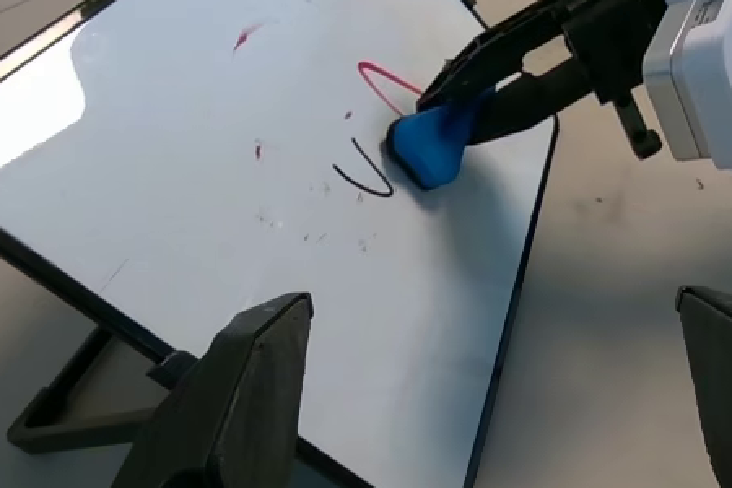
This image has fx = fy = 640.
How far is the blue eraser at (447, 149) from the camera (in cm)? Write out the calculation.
Real size ≈ 3.0 cm
Edges: (435, 108), (456, 175)
Size in pixels = √((456 - 435)² + (175 - 108)²) = 70 px
Depth = focal length × real size / size in pixels = 640 × 3.0 / 70 = 27.4 cm
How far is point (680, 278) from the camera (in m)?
0.34
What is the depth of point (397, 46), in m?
0.31
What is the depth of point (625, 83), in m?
0.26
